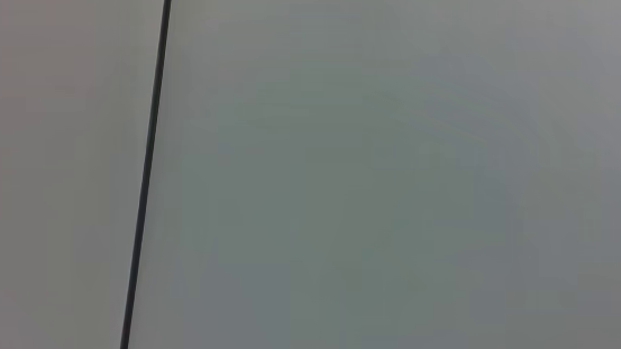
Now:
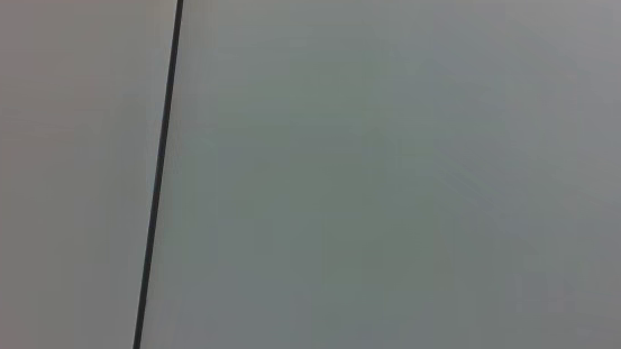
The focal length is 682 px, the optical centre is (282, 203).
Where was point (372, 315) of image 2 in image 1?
[384, 284]
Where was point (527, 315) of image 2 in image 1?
[552, 284]
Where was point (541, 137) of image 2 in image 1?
[570, 90]
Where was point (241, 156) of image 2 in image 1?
[242, 111]
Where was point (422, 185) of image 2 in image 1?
[440, 143]
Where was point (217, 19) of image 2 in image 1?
out of view
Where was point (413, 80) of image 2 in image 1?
[431, 27]
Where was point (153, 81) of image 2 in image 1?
[145, 27]
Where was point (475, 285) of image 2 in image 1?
[497, 251]
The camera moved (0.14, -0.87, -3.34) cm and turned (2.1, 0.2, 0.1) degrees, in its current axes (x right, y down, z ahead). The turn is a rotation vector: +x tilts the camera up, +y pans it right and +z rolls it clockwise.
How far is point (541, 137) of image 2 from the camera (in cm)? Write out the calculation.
Same point in image 1: (570, 90)
Lens distortion: small
Corrected for the turn = (570, 90) rotated by (-2.1, -0.2, -0.1) degrees = (565, 115)
Shift in x = 565 - 541 = 24 px
Pixels from centre = 565 - 282 = 283 px
Depth = (focal length · move right - pixels from centre · move ahead) / shift = (682 · 0.14 - 283 · (-3.34)) / 24 = (95.48 - (-945.22)) / 24 = 1040.7 / 24 = 43.4 cm
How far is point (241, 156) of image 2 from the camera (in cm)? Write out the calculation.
Same point in image 1: (242, 111)
Lens distortion: small
Corrected for the turn = (242, 111) rotated by (-2.1, -0.2, -0.1) degrees = (240, 136)
Shift in y = 136 - 156 = -20 px
Pixels from centre = 136 - 203 = -67 px
Depth = (focal length · move down - pixels from centre · move ahead) / shift = (682 · (-0.87) - (-67) · (-3.34)) / (-20) = (-593.34 - 223.78) / (-20) = -817.12 / (-20) = 40.9 cm
